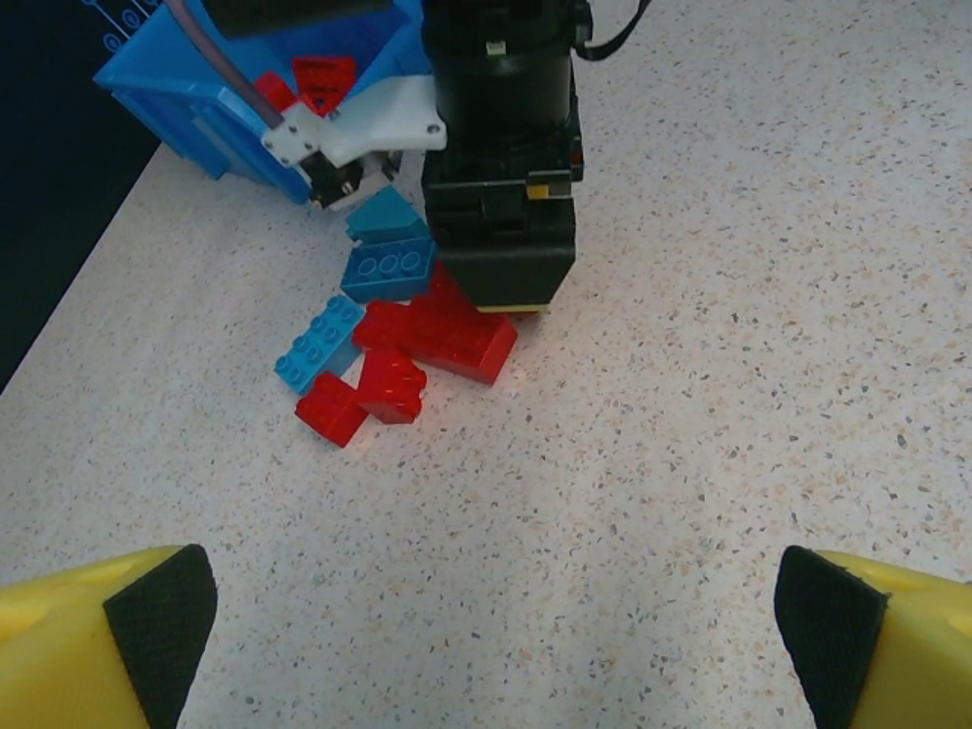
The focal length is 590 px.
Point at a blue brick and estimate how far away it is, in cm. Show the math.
Pixel: (325, 348)
Edges: (292, 388), (360, 308)
Apparent span = √((360 − 292)² + (388 − 308)²) = 105 px
Actual span ≈ 6.2 cm
Depth = focal length × actual span / apparent span = 590 × 6.2 / 105 = 34.8 cm
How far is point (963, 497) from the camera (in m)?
0.213
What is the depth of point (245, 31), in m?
0.190
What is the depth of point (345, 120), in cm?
25.6
